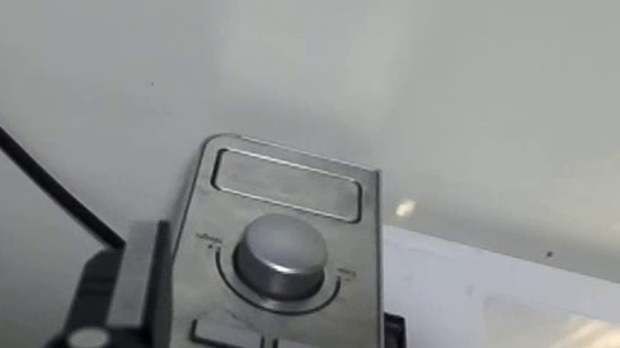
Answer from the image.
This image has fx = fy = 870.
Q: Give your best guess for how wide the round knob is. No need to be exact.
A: 0.03 m.
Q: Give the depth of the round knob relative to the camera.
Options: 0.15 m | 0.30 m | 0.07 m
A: 0.30 m
